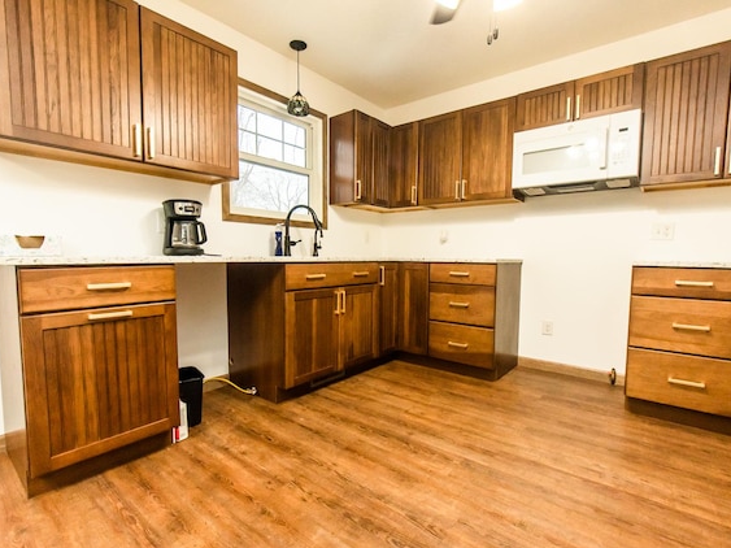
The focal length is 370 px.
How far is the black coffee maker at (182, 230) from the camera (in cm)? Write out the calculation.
Opposite edges: (184, 198), (184, 255)
Actual size ≈ 30.8 cm
Size in the image = 255 - 198 = 57 px
Depth = focal length × actual size / size in the image = 370 × 30.8 / 57 = 199.9 cm
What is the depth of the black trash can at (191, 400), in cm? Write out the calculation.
Opposite edges: (191, 366), (191, 427)
Actual size ≈ 32.5 cm
Size in the image = 427 - 366 = 61 px
Depth = focal length × actual size / size in the image = 370 × 32.5 / 61 = 197.1 cm
